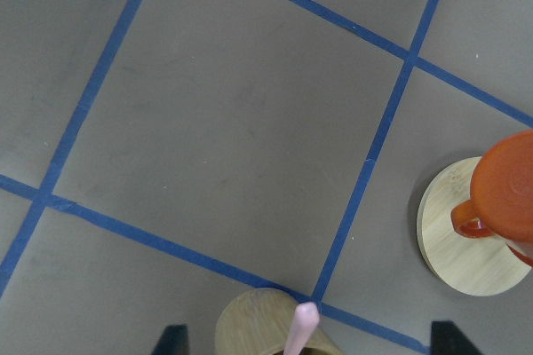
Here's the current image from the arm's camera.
If tape were laid horizontally from the left edge of the picture, which would it reach using less tape, the pink chopstick at (294, 338) or the orange mug at (522, 185)? the pink chopstick
Turned a quarter turn counterclockwise, would the pink chopstick at (294, 338) sit above the orange mug at (522, 185) in the picture? no
